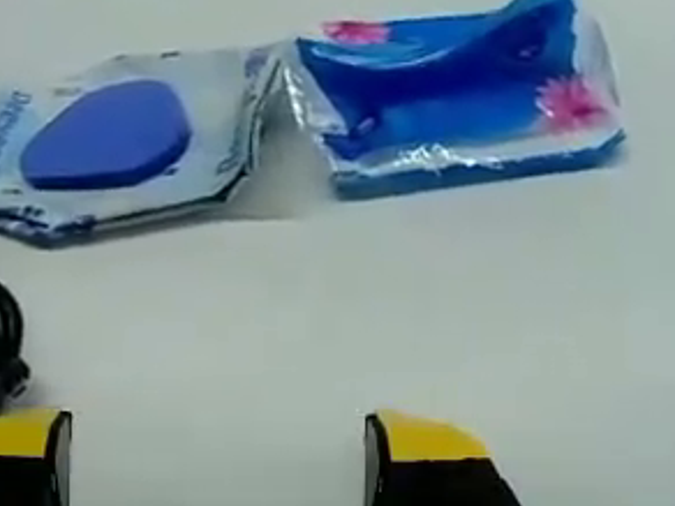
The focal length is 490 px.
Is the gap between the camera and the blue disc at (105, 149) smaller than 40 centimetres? yes
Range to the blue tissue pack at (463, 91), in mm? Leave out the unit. 198
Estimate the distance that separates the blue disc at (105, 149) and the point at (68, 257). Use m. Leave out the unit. 0.061
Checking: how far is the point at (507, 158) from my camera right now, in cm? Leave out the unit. 18.1
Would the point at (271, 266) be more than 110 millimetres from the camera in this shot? yes
